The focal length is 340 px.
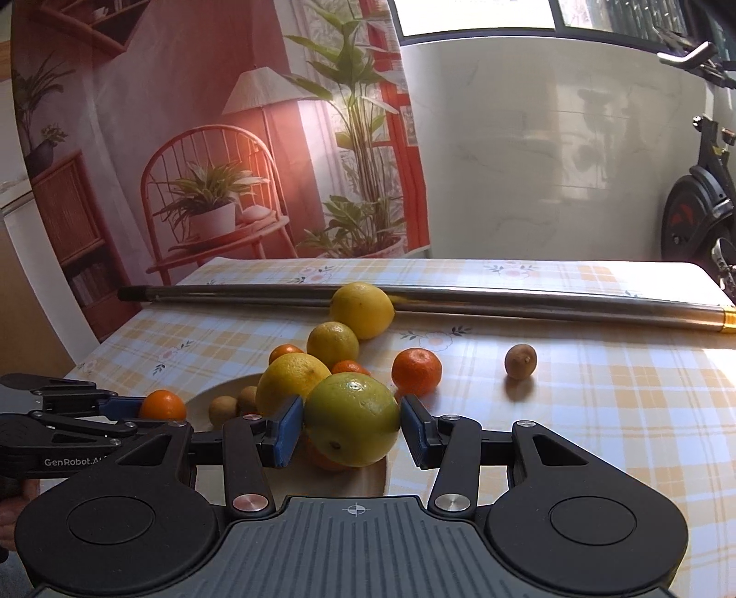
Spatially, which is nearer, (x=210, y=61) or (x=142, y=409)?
(x=142, y=409)

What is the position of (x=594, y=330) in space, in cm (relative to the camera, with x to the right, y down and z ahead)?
(23.1, 0.8, 27.0)

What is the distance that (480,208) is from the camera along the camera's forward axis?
1270 millimetres

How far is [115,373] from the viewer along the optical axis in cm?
37.8

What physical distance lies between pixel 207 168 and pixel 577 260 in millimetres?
1426

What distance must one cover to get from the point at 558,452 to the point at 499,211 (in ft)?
4.53

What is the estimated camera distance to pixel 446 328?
33.0cm

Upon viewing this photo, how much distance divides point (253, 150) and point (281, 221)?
0.24 metres

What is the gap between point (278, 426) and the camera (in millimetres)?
105

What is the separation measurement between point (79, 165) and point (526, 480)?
112.1cm

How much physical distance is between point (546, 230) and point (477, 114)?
21.23 inches

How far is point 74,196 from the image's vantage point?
0.69m

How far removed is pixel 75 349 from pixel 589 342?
1.43m

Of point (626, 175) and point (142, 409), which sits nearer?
point (142, 409)

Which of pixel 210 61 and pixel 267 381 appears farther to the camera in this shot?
pixel 210 61

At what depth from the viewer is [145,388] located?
1.115 ft

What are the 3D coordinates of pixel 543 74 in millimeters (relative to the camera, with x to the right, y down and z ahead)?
(700, -906, 865)

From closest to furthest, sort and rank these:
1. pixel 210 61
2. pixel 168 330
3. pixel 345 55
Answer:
pixel 168 330
pixel 210 61
pixel 345 55

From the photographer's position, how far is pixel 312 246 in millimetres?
1088

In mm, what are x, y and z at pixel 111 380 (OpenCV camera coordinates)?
(-318, 77, 367)

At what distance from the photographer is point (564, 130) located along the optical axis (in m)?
0.96

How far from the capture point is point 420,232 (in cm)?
120.7

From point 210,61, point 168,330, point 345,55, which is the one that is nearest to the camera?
point 168,330
